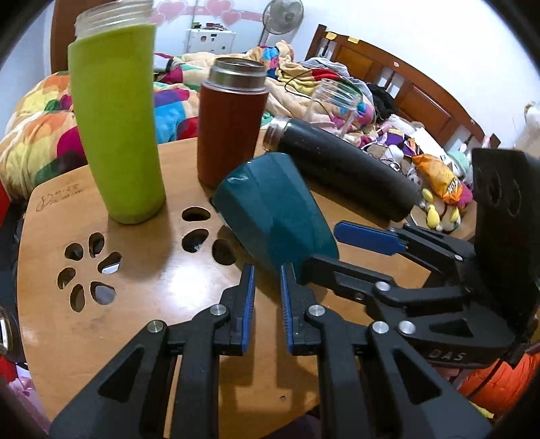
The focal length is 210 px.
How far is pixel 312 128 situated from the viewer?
23.1 cm

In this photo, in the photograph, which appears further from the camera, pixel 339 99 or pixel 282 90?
pixel 282 90

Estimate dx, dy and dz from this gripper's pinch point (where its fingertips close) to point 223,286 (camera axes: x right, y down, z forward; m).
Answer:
(-0.037, 0.019, 0.024)

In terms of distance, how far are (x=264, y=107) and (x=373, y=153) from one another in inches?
29.84

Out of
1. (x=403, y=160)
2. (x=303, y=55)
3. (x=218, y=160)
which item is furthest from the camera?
(x=303, y=55)

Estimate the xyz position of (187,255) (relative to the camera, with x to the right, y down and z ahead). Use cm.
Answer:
(-7.0, 3.1, 16.3)

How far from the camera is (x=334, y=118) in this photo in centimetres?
25.3

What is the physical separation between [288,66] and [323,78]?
166 millimetres

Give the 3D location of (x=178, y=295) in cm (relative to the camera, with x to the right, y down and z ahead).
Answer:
(-7.0, 5.9, 14.0)

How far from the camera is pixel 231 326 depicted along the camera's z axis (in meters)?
0.07

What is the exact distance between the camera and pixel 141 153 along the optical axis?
0.13 m

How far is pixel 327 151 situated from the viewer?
0.23m

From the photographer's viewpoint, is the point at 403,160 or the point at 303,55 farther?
the point at 303,55

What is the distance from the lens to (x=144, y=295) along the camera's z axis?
5.15 inches

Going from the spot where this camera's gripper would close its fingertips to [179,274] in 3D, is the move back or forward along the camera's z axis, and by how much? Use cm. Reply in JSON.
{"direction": "forward", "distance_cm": 2.0}

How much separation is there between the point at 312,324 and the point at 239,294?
0.117ft

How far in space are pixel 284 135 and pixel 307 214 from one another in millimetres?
135

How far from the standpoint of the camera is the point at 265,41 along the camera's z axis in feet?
4.92

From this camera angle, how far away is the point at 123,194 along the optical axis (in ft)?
0.44

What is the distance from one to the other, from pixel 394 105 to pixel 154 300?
1.23 m

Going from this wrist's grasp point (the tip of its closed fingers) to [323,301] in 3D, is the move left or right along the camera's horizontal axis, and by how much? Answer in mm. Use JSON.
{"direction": "right", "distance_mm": 46}

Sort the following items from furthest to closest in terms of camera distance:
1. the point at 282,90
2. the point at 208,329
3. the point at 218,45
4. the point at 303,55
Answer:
the point at 303,55 → the point at 218,45 → the point at 282,90 → the point at 208,329

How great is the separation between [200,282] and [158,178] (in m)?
0.10

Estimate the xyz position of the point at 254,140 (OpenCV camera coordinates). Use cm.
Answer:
(-1.5, -7.4, 18.9)

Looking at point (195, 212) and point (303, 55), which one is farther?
point (303, 55)

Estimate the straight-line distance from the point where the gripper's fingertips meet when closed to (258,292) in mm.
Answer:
38

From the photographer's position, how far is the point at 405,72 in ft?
2.63
